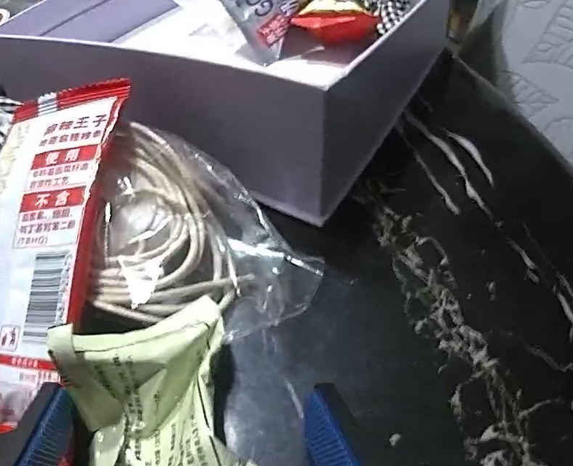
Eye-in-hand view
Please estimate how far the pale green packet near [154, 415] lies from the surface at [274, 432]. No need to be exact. approximately 4 centimeters
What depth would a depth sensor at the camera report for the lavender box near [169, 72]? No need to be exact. approximately 16 centimeters
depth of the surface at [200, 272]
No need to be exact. approximately 14 centimeters
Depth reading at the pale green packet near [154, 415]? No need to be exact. approximately 11 centimeters
